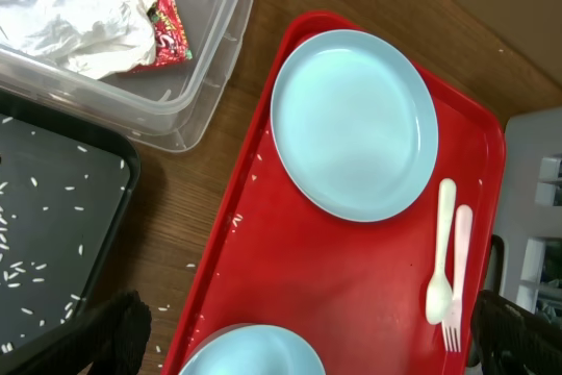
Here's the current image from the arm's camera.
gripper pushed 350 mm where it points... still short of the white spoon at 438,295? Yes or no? no
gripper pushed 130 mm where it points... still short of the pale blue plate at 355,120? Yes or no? yes
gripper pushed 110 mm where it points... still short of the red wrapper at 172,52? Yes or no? yes
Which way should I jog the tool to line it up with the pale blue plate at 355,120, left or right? right
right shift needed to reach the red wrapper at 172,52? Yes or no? no
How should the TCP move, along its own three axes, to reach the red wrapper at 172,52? 0.106 m left, 0.053 m up, 0.206 m forward
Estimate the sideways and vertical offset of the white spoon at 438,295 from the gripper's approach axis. 0.137 m right, 0.187 m down
